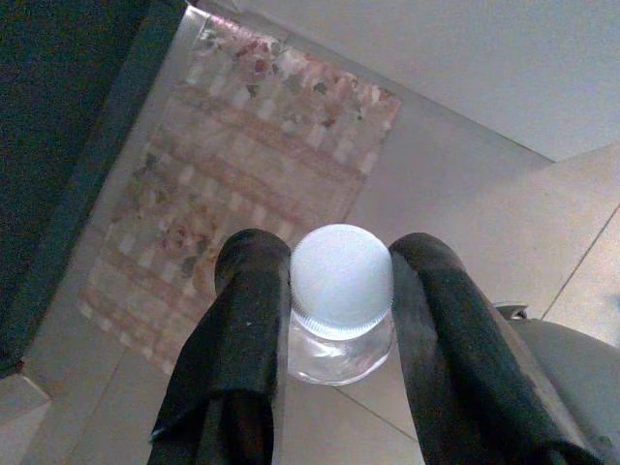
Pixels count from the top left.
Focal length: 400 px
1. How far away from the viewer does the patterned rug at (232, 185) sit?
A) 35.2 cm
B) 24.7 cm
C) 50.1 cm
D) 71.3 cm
D)
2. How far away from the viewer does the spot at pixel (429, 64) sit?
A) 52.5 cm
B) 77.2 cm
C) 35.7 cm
A)
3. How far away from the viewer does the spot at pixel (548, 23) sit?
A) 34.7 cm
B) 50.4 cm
A)
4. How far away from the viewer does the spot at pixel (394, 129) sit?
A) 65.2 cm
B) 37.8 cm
A)
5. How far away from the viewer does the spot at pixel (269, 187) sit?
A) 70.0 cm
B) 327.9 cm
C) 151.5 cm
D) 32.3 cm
A)
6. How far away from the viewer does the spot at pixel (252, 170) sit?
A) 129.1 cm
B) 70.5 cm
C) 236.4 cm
B)
